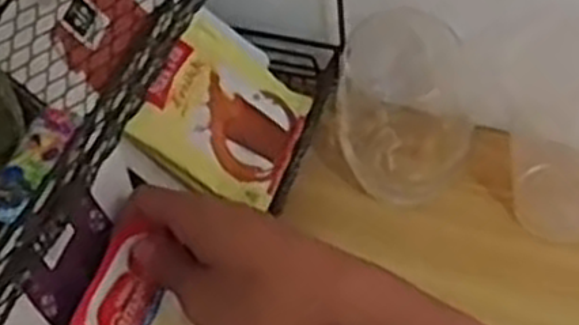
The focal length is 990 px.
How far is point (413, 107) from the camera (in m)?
0.580
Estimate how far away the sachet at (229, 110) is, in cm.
61.0
